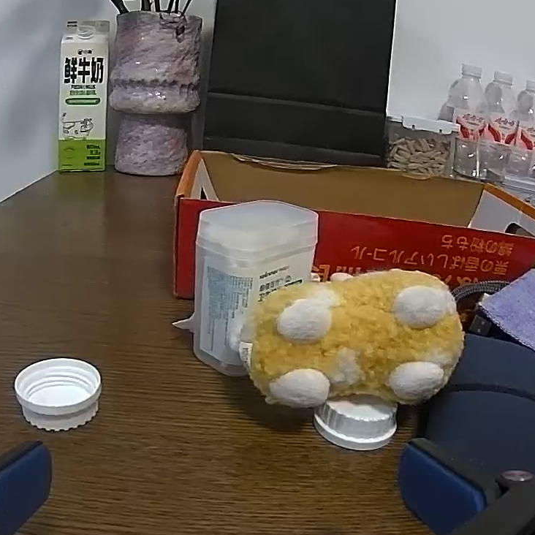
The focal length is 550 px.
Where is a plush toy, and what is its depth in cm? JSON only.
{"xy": [355, 343], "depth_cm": 22.8}
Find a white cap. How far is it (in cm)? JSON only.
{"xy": [355, 424], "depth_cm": 23.8}
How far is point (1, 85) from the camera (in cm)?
83.0
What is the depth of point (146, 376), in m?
0.29
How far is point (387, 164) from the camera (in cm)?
75.4
